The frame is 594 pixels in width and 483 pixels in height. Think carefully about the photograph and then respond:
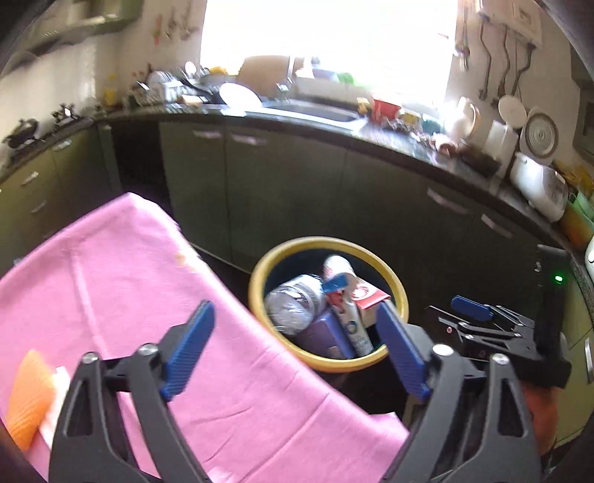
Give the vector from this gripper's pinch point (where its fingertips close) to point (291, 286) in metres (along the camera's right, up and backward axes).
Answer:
(-0.003, -0.022, -0.169)

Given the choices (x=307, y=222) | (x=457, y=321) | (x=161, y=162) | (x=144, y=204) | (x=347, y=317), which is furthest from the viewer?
(x=161, y=162)

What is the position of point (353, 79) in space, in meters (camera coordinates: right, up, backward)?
(0.285, 0.788, -0.864)

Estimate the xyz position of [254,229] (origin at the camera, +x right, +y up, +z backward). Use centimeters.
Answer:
(-15.6, 5.5, -89.1)

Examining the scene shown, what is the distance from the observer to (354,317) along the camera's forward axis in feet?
0.981

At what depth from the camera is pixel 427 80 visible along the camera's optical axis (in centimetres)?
75.2

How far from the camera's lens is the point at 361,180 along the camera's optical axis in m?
0.591

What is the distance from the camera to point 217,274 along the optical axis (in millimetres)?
1085

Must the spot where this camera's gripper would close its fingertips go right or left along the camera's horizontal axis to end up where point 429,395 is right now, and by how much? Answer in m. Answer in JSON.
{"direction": "right", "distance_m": 0.042}

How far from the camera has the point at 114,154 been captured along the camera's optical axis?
1062 mm

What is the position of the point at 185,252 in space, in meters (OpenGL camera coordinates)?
(-0.141, -0.011, -0.273)

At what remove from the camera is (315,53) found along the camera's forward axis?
654 mm

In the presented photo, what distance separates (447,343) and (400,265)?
0.579 m

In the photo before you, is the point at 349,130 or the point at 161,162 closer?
the point at 349,130

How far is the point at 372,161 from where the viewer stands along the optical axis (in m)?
0.545

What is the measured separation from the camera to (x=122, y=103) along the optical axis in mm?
1244

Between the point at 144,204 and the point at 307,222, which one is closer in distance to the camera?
the point at 144,204

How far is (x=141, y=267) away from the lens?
9.61 inches

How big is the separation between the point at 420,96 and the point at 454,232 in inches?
29.26

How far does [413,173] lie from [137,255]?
0.609 m

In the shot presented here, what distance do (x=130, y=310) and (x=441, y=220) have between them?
0.701 meters

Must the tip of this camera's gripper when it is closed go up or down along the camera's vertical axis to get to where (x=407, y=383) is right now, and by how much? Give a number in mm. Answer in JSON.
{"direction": "down", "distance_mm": 19}

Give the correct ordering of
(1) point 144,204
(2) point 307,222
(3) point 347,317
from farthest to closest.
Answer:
(2) point 307,222 > (1) point 144,204 > (3) point 347,317

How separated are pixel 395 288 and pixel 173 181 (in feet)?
3.335

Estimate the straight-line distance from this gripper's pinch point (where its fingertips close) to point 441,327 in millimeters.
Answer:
145

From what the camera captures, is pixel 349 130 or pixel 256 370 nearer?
pixel 256 370

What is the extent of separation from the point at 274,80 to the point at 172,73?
87.8 cm
